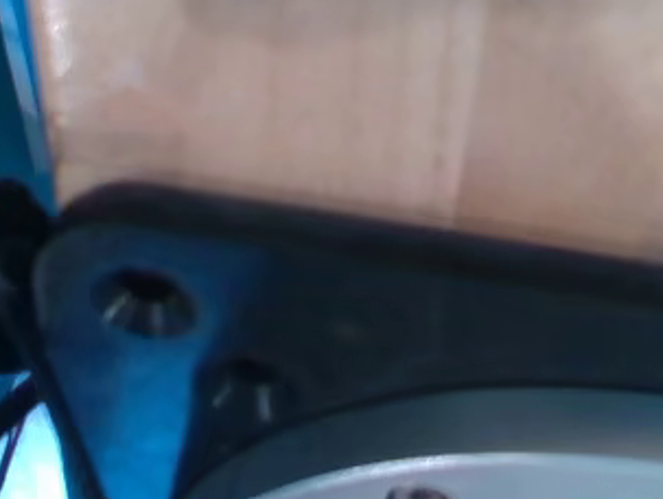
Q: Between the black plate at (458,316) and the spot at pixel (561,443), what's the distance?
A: 0.6 in
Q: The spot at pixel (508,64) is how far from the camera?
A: 4.4 in
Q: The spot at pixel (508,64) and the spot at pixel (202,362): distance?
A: 2.0 in
